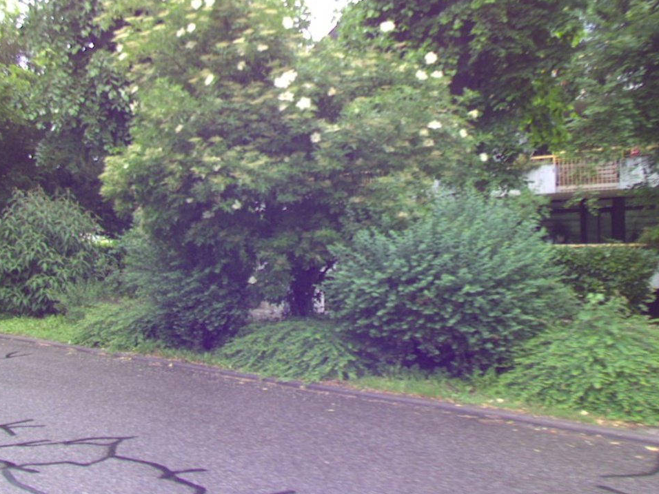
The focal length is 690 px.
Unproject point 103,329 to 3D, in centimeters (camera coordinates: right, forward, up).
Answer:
(-352, 1039, -125)

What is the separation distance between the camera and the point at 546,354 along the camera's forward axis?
7.44 meters

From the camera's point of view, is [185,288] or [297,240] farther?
[185,288]

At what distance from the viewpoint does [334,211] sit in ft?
30.4

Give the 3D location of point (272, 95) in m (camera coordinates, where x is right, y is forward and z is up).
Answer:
(-0.70, 8.29, 1.79)

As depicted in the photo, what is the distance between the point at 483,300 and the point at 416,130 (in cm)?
233

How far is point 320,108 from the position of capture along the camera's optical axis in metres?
7.72

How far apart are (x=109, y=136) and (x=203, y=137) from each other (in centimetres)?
672

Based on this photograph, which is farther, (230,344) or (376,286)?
(230,344)

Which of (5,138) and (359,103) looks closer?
(359,103)

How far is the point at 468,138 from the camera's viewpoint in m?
8.89

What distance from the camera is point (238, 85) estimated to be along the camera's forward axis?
9.16m

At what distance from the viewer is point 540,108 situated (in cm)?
1355

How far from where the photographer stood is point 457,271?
793 cm

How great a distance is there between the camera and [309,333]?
8.69m

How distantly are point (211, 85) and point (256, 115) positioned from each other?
76cm

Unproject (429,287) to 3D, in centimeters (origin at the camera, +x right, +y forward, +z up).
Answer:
(109, 788, -44)

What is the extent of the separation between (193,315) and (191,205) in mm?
1618

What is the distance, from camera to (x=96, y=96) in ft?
50.0

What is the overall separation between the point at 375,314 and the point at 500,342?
1403mm

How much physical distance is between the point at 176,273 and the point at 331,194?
2369 millimetres

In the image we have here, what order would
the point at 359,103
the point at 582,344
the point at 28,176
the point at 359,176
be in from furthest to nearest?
the point at 28,176 → the point at 359,176 → the point at 359,103 → the point at 582,344

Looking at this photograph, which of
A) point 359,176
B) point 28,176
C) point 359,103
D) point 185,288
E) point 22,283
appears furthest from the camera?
point 28,176
